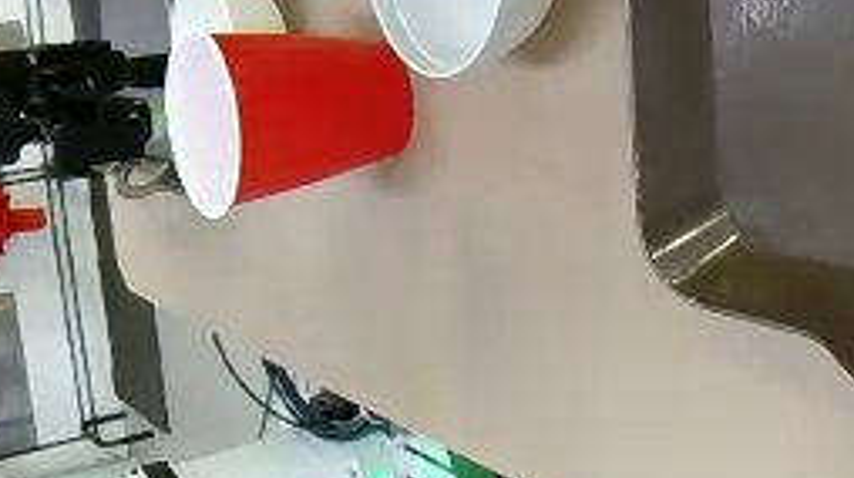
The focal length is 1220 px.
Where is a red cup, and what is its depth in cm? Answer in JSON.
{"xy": [274, 116], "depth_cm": 57.0}
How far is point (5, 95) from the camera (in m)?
0.698
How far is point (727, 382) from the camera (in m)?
0.459
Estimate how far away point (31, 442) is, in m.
4.267
